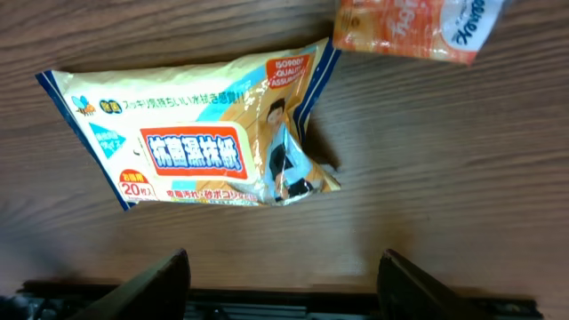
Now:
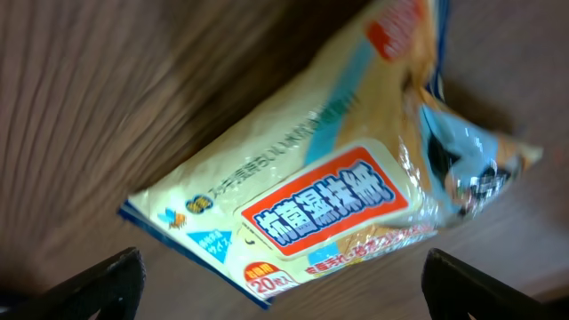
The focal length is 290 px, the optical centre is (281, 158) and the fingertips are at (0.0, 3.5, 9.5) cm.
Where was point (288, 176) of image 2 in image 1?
[183, 122]
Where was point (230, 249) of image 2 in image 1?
[119, 151]
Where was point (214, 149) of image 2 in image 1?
[142, 75]
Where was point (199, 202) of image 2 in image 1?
[112, 105]
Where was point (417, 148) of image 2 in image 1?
[265, 146]
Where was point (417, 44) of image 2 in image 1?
[298, 87]
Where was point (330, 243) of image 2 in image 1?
[191, 179]
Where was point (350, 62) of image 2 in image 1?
[252, 75]
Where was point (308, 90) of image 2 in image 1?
[221, 75]
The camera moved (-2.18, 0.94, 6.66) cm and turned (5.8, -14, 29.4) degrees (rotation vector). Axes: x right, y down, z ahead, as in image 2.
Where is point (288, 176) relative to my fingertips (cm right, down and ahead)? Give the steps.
Same point in image 1: (183, 122)
Lens distortion: small
With the camera's turn undone = (183, 122) rotated by (-5.8, 14, -29.4) degrees = (257, 184)
Disparity in x = 257 - 288 = -31 px
Pixels from centre = 257 - 281 = -24 px
Depth = (focal length * move right - pixels from centre * move ahead) / disparity = (290 * (-2.18) - (-24) * 6.66) / (-31) = (-632.2 - (-159.84)) / (-31) = -472.36 / (-31) = 15.2 cm
Right of the camera = (x - centre x) * depth / focal length = (288 - 281) * 15.2 / 290 = 0.4 cm
Down from the camera = (y - centre y) * depth / focal length = (176 - 158) * 15.2 / 290 = 0.9 cm
Offset = (right, down, depth) - fingertips = (0.4, 0.9, 15.2) - (0.0, 3.5, 9.5) = (0.4, -2.6, 5.7) cm
Would the fingertips close on that exact spot? no
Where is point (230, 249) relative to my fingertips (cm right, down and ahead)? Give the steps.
Same point in image 1: (119, 151)
Lens distortion: small
With the camera's turn undone = (119, 151) rotated by (-5.8, 14, -29.4) degrees = (221, 236)
Disparity in y = 236 - 249 = -13 px
Pixels from centre = 236 - 158 = 78 px
Depth = (focal length * move down - pixels from centre * move ahead) / disparity = (290 * 0.94 - 78 * 6.66) / (-13) = (272.6 - 519.48) / (-13) = -246.88 / (-13) = 19.0 cm
Right of the camera = (x - centre x) * depth / focal length = (230 - 281) * 19.0 / 290 = -3.3 cm
Down from the camera = (y - centre y) * depth / focal length = (249 - 158) * 19.0 / 290 = 6.0 cm
Offset = (right, down, depth) - fingertips = (-3.3, 6.0, 19.0) - (0.0, 3.5, 9.5) = (-3.3, 2.5, 9.5) cm
Would the fingertips close on that exact spot? no
